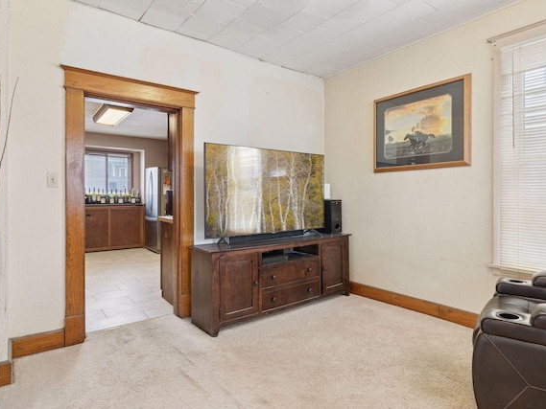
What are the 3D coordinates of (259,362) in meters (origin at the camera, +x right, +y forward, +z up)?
(-0.09, 2.28, -1.11)

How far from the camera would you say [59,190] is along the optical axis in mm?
2573

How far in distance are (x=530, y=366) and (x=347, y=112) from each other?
3.18m

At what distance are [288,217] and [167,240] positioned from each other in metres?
1.35

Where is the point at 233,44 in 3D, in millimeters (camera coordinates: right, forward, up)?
(-399, 3314, 1636)

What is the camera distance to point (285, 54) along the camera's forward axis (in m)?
3.54

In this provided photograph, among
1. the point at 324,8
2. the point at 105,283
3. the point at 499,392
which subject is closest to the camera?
the point at 499,392

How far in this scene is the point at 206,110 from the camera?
3.30 m

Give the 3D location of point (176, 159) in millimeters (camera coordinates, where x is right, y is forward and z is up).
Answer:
(-951, 3207, 444)

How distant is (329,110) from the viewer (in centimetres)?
422

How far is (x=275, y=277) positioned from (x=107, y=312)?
69.7 inches

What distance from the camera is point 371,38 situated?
124 inches

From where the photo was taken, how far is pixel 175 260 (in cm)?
325

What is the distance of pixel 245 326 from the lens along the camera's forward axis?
2941mm

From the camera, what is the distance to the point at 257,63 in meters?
3.69

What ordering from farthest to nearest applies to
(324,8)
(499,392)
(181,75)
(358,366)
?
1. (181,75)
2. (324,8)
3. (358,366)
4. (499,392)

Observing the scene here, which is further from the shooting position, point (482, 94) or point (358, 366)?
point (482, 94)

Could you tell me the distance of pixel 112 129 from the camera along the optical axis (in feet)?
23.4

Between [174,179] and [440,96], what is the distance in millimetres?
2707

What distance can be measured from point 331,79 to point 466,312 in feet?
10.1

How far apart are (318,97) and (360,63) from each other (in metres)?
0.69

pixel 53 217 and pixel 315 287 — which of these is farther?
pixel 315 287

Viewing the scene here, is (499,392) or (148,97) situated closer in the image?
(499,392)
